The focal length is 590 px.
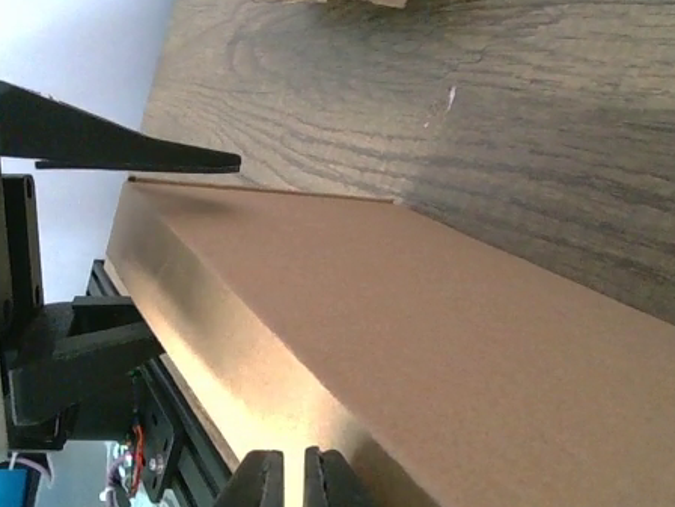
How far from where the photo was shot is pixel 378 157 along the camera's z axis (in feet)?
1.050

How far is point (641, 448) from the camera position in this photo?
0.367 feet

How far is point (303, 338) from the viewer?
4.82 inches

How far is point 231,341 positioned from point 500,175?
15.9cm

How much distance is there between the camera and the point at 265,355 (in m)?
0.122

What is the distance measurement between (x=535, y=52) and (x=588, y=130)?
0.046m

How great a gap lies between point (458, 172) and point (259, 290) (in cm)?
15.5

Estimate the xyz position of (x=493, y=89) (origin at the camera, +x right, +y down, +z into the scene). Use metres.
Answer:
(0.067, -0.071, 0.265)

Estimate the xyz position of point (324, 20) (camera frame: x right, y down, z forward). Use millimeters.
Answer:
(-9, -153, 391)

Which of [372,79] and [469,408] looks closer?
[469,408]

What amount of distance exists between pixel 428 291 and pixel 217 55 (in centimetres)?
42.8

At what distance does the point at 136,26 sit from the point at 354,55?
1.540 feet

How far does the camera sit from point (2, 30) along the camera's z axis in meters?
0.636

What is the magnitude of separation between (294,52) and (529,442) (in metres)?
0.363

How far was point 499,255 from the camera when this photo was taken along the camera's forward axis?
0.240 metres

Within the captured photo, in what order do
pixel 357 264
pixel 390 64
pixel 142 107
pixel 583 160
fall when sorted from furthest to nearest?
1. pixel 142 107
2. pixel 390 64
3. pixel 583 160
4. pixel 357 264

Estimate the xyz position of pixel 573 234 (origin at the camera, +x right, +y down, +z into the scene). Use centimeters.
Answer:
(8.5, -0.7, 22.2)

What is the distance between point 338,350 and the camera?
122 mm

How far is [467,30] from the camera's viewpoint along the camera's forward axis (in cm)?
28.3

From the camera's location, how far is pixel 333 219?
0.236 metres

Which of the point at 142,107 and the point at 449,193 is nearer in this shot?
the point at 449,193

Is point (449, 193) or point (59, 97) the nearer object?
point (449, 193)

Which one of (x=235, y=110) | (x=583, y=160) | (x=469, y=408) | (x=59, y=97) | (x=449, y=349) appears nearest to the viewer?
(x=469, y=408)
